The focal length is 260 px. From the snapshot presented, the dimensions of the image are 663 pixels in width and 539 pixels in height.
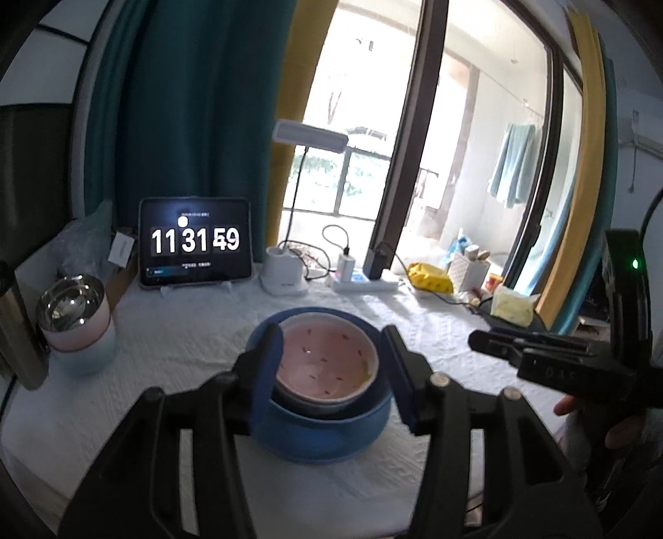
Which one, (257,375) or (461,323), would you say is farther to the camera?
(461,323)

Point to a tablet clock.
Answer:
(195, 243)

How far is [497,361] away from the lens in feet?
1.422

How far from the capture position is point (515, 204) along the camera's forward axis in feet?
5.292

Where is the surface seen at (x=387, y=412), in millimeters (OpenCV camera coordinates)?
(68, 171, 260)

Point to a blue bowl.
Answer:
[323, 431]

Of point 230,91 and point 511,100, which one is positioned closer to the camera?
point 230,91

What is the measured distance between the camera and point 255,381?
0.251ft

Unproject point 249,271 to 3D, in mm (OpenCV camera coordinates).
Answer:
(-173, 7, 529)

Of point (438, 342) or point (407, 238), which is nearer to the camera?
point (438, 342)

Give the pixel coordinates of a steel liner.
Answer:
(77, 328)

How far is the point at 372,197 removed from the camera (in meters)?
2.206

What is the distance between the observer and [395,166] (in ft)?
2.353

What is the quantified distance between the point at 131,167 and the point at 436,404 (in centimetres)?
62.6

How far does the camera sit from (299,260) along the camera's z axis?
22.12 inches

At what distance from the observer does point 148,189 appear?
0.431 m

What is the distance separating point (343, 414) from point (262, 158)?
46.9 centimetres

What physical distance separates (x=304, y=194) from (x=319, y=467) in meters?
2.082

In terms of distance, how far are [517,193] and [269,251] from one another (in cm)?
184.8

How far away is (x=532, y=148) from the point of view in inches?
49.60
